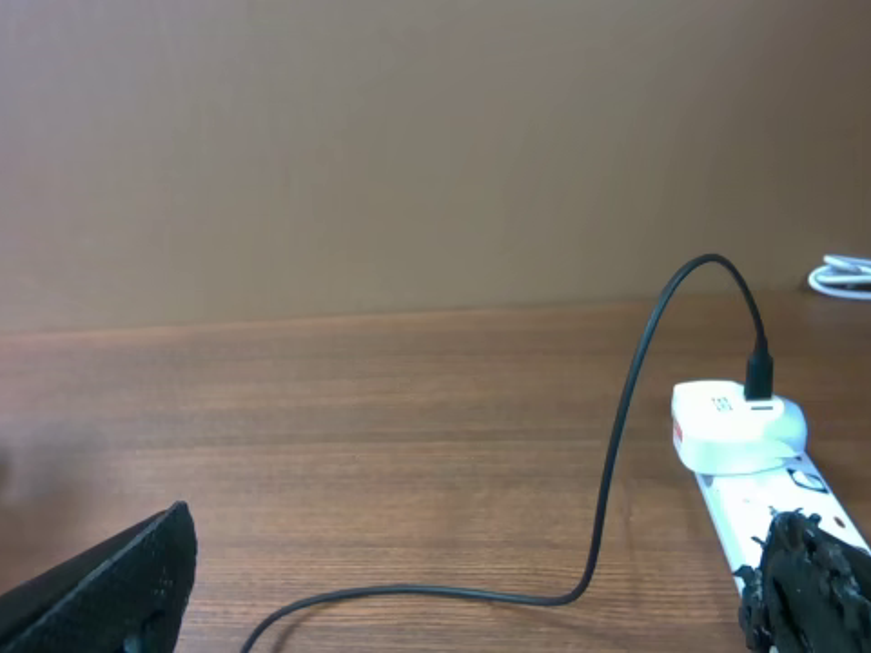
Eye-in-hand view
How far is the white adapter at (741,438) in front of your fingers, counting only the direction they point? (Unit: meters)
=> roughly 0.198 meters
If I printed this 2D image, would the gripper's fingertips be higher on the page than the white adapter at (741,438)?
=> no
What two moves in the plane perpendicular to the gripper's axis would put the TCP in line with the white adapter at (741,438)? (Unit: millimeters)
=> 143 millimeters right, then 120 millimeters down
